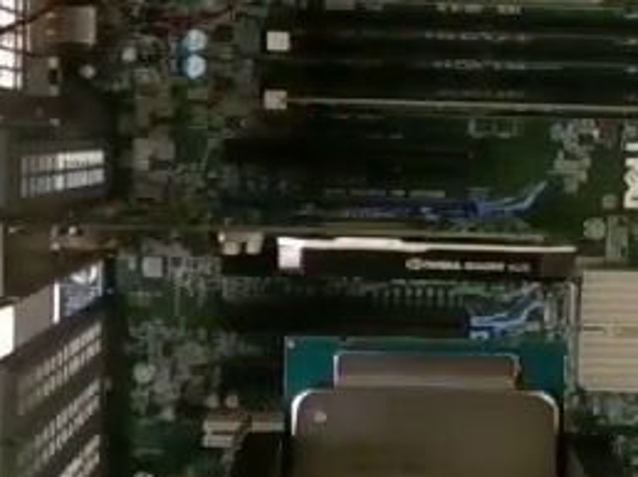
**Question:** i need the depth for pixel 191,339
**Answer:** About 36.9cm.

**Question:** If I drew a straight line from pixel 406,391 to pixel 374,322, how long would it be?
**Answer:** About 20.7cm.

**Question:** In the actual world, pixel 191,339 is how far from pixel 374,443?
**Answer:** About 21.7cm.

